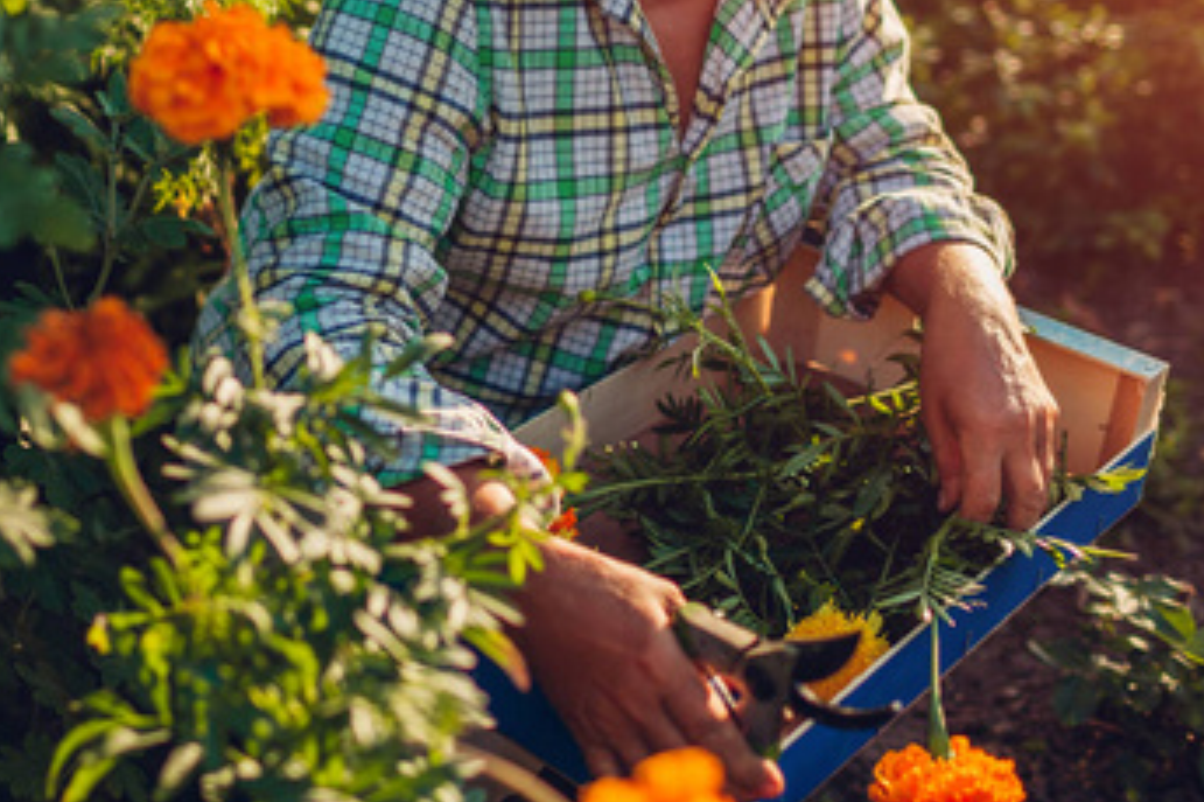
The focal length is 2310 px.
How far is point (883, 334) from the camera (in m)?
1.694
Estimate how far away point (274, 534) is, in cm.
104.9
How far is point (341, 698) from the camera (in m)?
1.051
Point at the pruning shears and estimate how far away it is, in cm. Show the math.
Pixel: (771, 677)
Edge pixels: (677, 632), (883, 723)
Apparent size = √((883 − 677)² + (723 − 632)²) = 225 px
Actual size ≈ 12.0 cm
Distance = focal length × actual size / apparent size = 2310 × 12.0 / 225 = 123.2 cm
